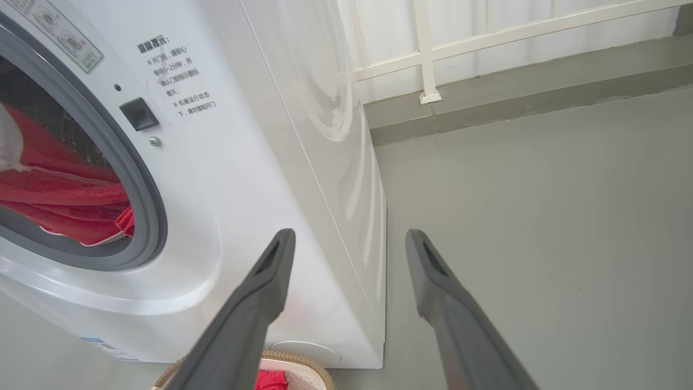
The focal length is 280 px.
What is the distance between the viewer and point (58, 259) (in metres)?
0.376

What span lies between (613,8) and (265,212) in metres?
1.238

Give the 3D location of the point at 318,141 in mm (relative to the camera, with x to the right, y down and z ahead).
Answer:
(-30, -57, 297)

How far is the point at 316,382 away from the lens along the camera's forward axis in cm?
36.3

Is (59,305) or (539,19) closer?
(59,305)

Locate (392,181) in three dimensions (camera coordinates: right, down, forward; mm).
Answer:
(141, -42, 847)

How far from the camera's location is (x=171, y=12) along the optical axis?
0.493ft

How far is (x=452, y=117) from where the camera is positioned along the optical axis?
94.6 centimetres

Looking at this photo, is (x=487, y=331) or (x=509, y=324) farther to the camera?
(x=509, y=324)

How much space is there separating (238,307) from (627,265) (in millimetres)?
665

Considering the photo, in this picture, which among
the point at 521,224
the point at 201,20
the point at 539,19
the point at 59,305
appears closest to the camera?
the point at 201,20

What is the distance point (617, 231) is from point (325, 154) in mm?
598

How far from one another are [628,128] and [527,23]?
0.458m

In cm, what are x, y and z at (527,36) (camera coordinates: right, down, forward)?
(60.0, -52.6, 90.2)

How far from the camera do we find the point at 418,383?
17.14 inches

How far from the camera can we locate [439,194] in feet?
2.460

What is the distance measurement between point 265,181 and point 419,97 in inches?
38.72

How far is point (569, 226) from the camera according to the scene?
22.35 inches

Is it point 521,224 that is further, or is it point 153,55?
point 521,224

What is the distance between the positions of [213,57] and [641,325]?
64.1 centimetres

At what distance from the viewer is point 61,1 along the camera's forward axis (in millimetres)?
164

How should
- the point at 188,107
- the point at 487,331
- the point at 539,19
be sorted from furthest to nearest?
the point at 539,19 > the point at 188,107 > the point at 487,331

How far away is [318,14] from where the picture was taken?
375mm
